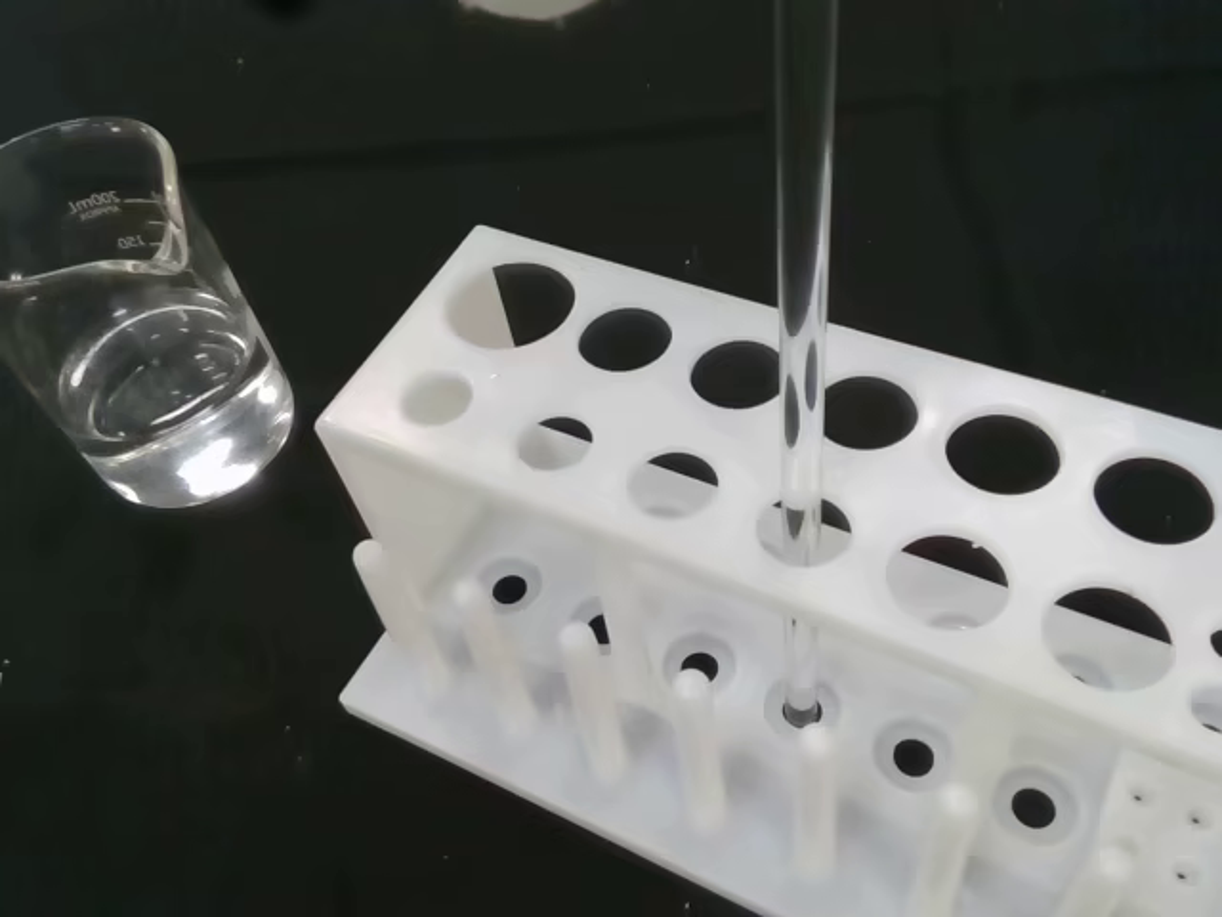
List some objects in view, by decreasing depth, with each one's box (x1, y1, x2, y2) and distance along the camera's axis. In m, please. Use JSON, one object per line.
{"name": "glass beaker", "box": [0, 118, 294, 508], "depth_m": 0.308}
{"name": "white test tube rack", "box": [317, 227, 1222, 917], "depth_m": 0.204}

